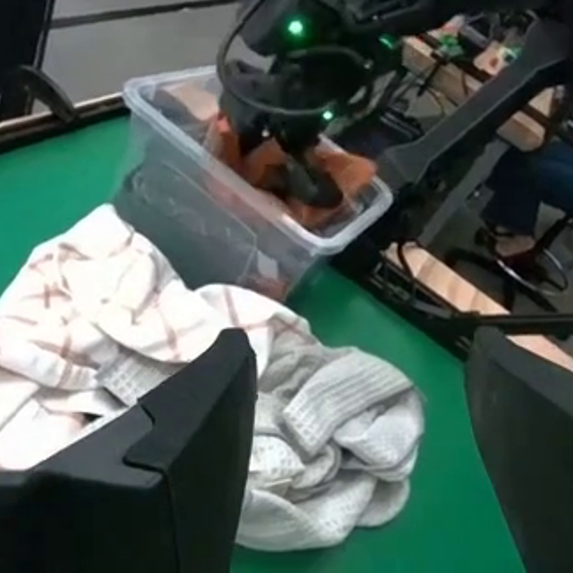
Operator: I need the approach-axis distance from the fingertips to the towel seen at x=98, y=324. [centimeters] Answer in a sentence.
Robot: Along where the gripper points, the separation between its tips and the towel seen at x=98, y=324 is 31.2 cm.
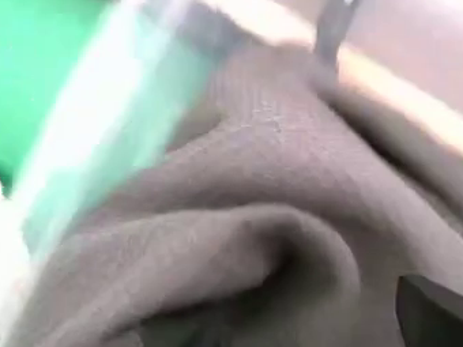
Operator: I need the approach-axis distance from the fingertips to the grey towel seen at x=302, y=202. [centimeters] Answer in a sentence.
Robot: Along where the gripper points, the separation between its tips and the grey towel seen at x=302, y=202 is 2.1 cm.
